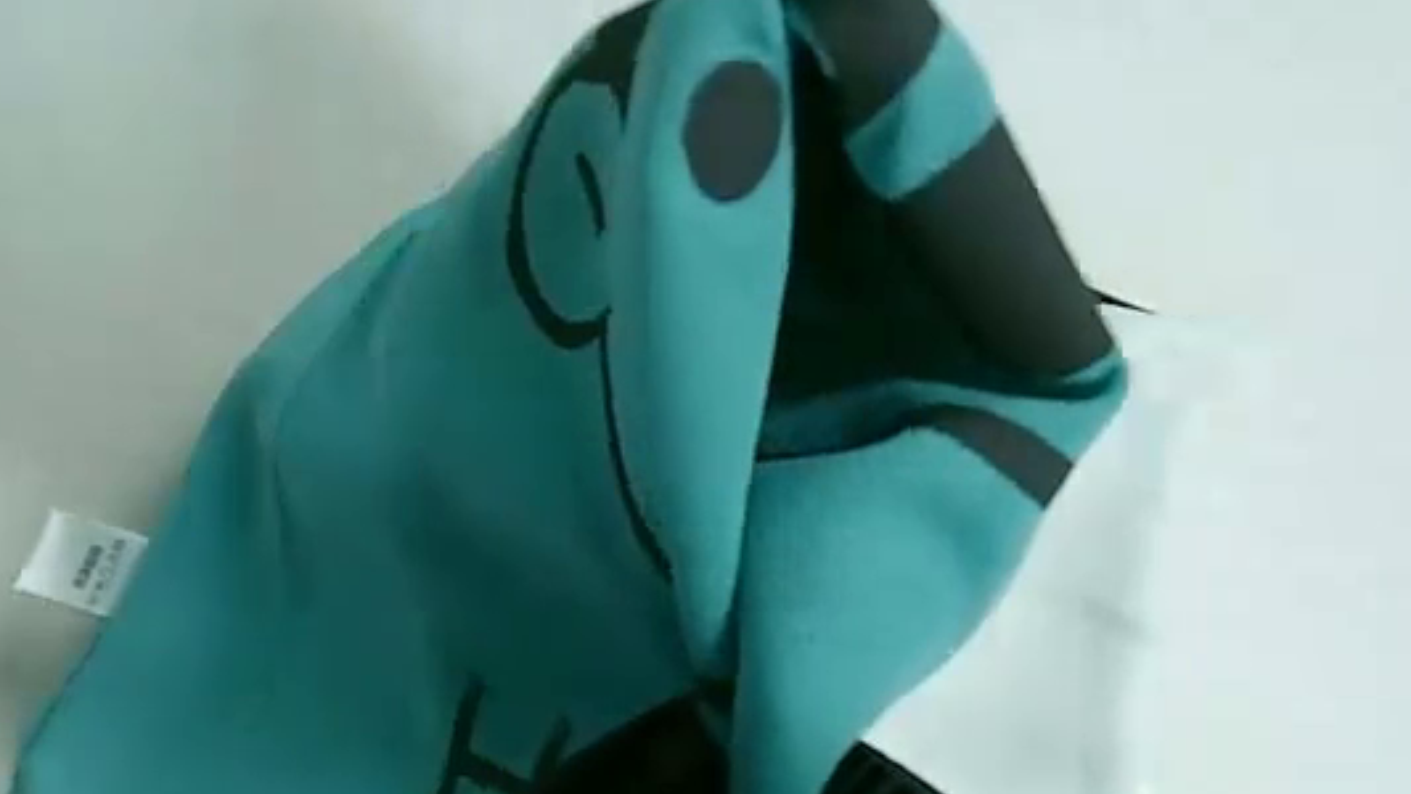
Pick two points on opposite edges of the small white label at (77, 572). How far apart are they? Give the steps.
Real span: about 1.7 cm
Edge pixels: (67, 605), (94, 519)
Span in the image = sqrt((94 - 67)^2 + (605 - 519)^2) = 90 px
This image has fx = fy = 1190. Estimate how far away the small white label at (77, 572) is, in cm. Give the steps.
Depth = focal length * real span / span in the image = 1190 * 1.7 / 90 = 22.5 cm
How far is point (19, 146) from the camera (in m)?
0.222
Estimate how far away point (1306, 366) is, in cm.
28.7
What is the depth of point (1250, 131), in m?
0.282
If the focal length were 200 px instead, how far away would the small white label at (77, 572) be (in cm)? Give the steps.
Depth = focal length * real span / span in the image = 200 * 1.7 / 90 = 3.8 cm
